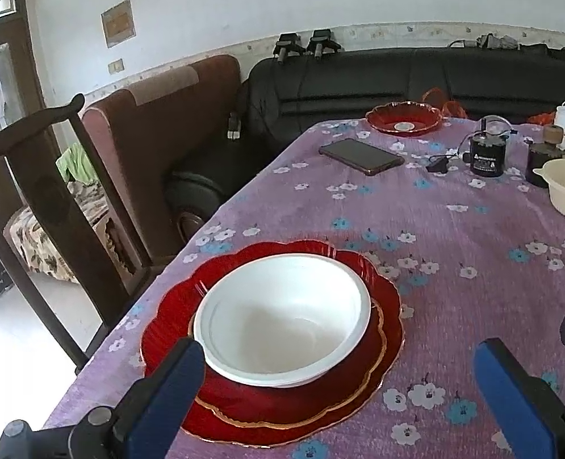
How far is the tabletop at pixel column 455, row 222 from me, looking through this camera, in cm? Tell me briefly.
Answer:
It's roughly 38.6 centimetres from the lens.
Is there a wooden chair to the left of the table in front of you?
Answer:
Yes, a dark wooden chair stands to the left of the table.
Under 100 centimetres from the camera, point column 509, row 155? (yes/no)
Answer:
yes
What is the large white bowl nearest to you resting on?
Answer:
The white bowl is resting on red plates with gold-colored scalloped rims.
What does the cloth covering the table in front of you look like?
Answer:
It is a purple cloth with a pattern of white and blue flowers.
